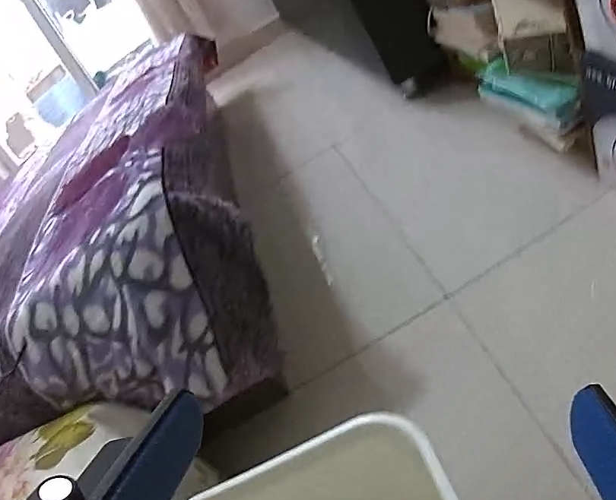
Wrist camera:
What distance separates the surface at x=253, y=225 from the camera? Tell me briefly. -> Depth: 1065 mm.
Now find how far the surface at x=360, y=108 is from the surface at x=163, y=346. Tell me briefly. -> Approximately 919 mm.
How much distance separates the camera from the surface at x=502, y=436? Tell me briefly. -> That's 477 mm.
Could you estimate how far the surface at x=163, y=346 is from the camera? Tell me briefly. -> I'd estimate 475 mm.
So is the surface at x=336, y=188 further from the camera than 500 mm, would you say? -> Yep.
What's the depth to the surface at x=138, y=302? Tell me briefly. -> I'd estimate 477 mm.
